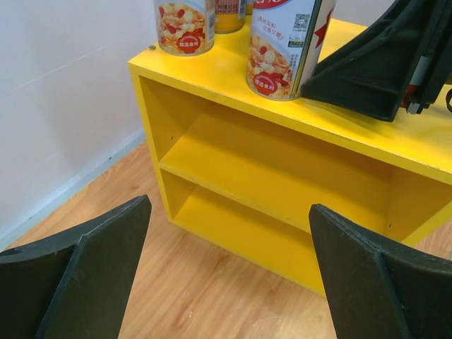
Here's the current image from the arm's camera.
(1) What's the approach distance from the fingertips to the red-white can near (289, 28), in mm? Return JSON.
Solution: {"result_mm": 139}
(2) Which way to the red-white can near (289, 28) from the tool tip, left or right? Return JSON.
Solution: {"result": "right"}
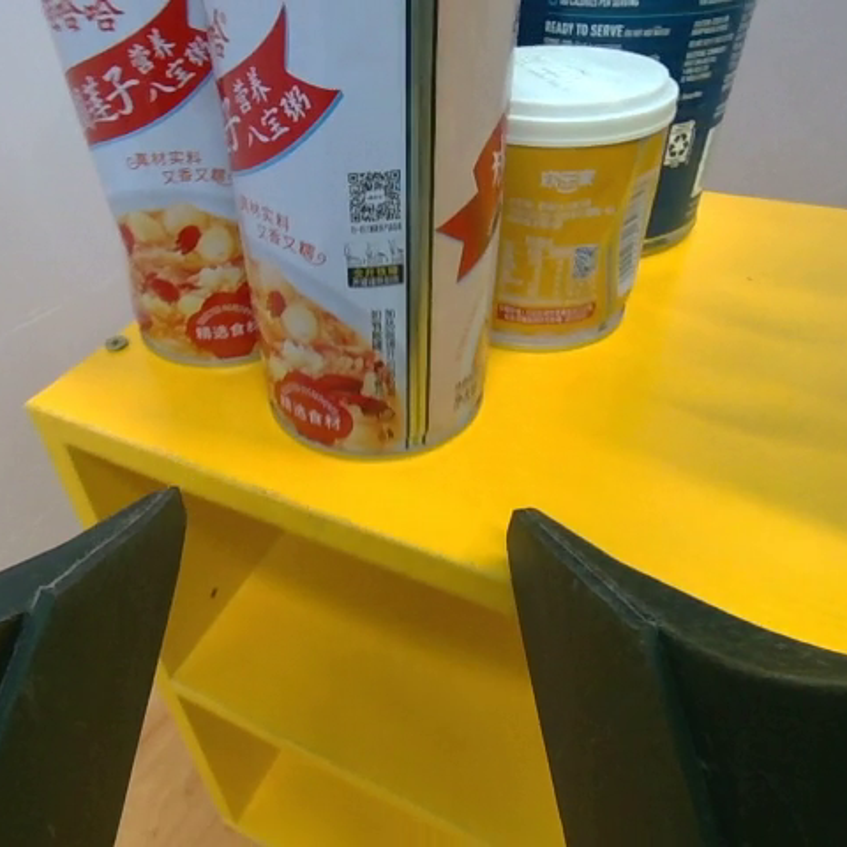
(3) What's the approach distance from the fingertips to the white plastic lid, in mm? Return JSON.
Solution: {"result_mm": 97}
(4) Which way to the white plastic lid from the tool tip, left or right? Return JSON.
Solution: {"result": "right"}
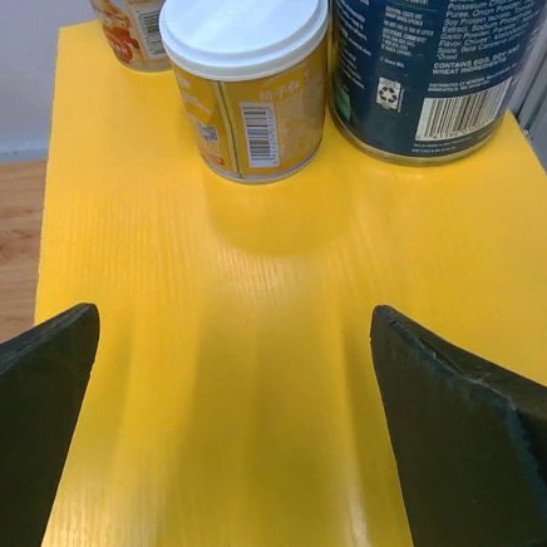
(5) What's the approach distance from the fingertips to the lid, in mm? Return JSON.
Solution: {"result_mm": 103}
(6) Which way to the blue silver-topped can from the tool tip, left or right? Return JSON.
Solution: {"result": "right"}
